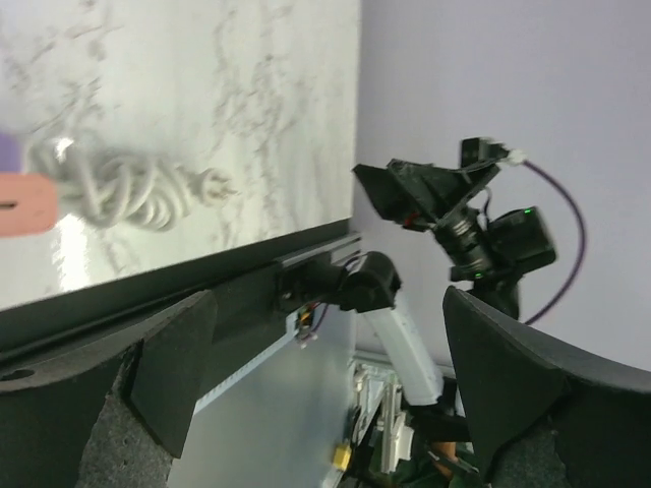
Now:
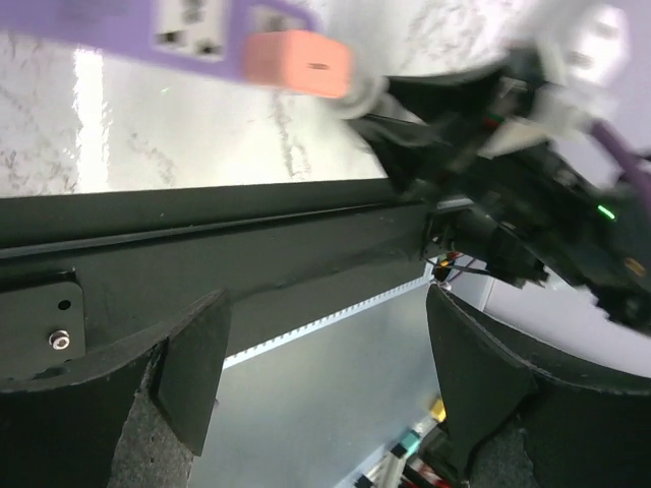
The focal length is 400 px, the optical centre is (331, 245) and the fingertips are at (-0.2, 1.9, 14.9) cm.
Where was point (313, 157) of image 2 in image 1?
[140, 247]
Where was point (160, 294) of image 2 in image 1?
out of view
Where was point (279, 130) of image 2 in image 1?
[92, 230]
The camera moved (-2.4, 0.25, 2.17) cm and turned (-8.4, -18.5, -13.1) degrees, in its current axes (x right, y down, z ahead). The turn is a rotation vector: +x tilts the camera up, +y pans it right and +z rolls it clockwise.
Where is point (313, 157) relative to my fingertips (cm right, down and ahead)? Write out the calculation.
In image 1: (140, 247)
Lens distortion: small, but the parallax is too slight for a reliable depth
Estimated depth ≈ 33.7 cm
Right of the camera = (x - centre x) · depth / focal length = (313 - 331) · 33.7 / 400 = -1.5 cm
Down from the camera = (y - centre y) · depth / focal length = (157 - 245) · 33.7 / 400 = -7.4 cm
Offset = (right, down, depth) - fingertips = (-1.5, -7.4, 33.7) - (-0.2, 1.9, 14.9) = (-1.3, -9.3, 18.8) cm
Would the fingertips close on that exact spot? no
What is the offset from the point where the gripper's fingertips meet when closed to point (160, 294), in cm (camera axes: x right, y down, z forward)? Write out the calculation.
In image 1: out of view, so can't triangulate
Estimated depth ≈ 27.3 cm
Right of the camera = (x - centre x) · depth / focal length = (160 - 331) · 27.3 / 400 = -11.7 cm
Down from the camera = (y - centre y) · depth / focal length = (294 - 245) · 27.3 / 400 = 3.3 cm
Offset = (right, down, depth) - fingertips = (-11.7, 3.3, 27.3) - (-0.2, 1.9, 14.9) = (-11.5, 1.4, 12.4) cm
Would the fingertips close on that exact spot? no
